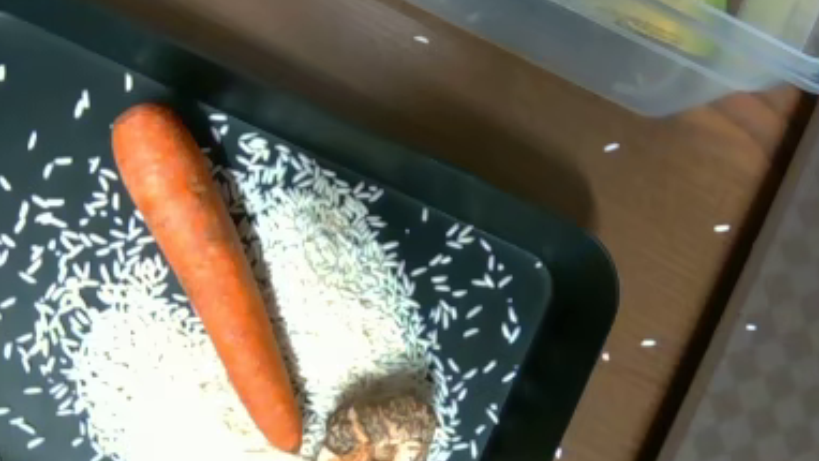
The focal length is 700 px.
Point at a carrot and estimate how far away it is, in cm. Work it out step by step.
Pixel: (164, 170)
Edges: (132, 107), (299, 441)
Span in pixels = sqrt((299 - 132)^2 + (441 - 107)^2) = 373 px
Physical span ≈ 13.2 cm
Depth = focal length * physical span / span in pixels = 700 * 13.2 / 373 = 24.8 cm
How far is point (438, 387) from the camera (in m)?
0.275
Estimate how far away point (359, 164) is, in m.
0.267
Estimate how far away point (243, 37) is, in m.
0.271
